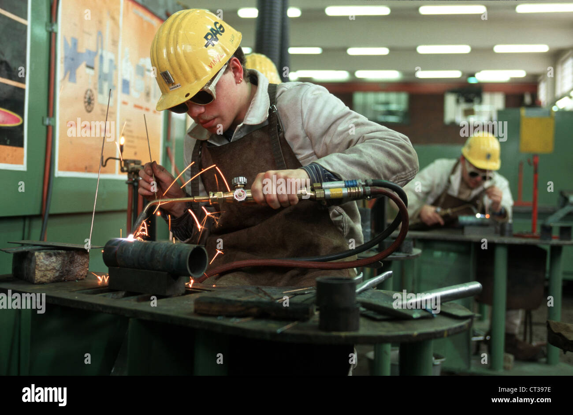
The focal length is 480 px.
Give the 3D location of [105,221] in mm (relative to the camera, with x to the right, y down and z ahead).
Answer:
(-986, 74, 2617)

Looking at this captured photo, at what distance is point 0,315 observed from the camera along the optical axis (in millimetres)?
1615

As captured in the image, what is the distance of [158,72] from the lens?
5.59 feet

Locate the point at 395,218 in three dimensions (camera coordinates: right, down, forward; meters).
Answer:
(0.38, 0.04, 1.67)

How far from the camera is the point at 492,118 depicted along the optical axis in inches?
459

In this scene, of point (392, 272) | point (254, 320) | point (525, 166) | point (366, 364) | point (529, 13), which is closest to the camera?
point (254, 320)

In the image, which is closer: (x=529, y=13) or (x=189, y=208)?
(x=189, y=208)

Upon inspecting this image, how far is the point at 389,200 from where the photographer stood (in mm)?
4605

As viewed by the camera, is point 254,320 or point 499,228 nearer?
point 254,320

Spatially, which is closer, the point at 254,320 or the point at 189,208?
the point at 254,320

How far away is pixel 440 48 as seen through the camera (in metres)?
10.1

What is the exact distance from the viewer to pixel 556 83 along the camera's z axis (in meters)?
11.1

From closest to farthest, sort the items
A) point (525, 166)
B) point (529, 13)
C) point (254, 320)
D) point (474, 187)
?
point (254, 320), point (474, 187), point (525, 166), point (529, 13)

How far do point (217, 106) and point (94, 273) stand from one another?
76cm

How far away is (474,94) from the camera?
1184 centimetres

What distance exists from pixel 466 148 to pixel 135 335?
4.01 m

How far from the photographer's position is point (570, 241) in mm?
3512

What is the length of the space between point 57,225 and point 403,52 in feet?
33.2

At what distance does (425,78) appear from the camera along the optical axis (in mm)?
12820

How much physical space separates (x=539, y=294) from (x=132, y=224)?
3098 millimetres

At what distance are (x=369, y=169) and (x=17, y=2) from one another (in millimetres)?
1511

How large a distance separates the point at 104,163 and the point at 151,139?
574 millimetres

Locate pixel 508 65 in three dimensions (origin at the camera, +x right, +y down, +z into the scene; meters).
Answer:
(5.04, -3.23, 10.89)
